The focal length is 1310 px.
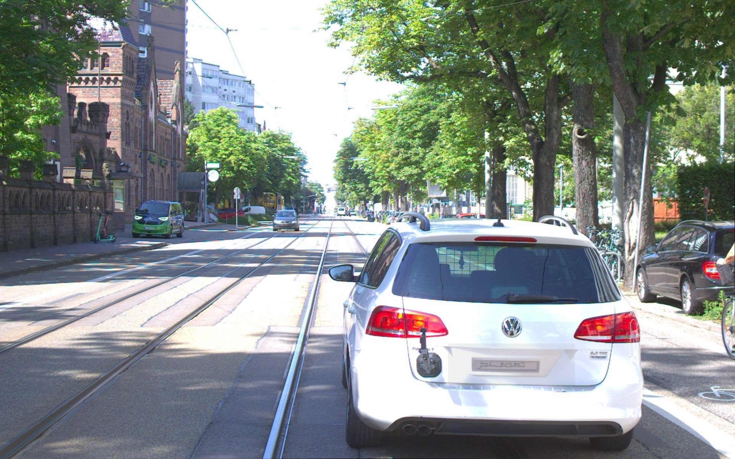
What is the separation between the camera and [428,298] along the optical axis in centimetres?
681

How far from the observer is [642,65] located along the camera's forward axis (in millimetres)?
24890

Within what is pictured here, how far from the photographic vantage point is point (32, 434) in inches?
344

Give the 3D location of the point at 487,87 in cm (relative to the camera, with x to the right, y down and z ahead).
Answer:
(430, -482, 4628)

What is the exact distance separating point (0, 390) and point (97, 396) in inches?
30.7

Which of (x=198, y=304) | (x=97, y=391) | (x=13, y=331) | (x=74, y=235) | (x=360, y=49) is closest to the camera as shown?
(x=97, y=391)

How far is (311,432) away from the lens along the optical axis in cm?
874

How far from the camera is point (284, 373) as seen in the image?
11804mm

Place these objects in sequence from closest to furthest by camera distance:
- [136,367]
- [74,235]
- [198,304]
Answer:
[136,367] < [198,304] < [74,235]

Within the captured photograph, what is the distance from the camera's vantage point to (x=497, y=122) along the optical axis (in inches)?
2030

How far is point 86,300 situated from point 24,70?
2001 cm

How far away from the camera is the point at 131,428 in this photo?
28.6 ft

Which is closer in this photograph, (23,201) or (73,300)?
(73,300)

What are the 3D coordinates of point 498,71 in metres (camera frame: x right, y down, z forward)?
(4.82, -5.50, 47.46)

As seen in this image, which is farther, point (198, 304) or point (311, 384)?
point (198, 304)

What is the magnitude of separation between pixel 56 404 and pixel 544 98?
31.9m

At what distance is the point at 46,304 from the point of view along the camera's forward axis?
19.6 m

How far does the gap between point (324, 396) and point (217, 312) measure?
815 cm

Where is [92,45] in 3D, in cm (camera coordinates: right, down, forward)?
(-757, -496, 3640)

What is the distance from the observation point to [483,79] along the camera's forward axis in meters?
41.7

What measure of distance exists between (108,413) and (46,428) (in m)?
0.55

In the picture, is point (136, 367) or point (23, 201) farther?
point (23, 201)

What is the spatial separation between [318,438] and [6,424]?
7.10ft
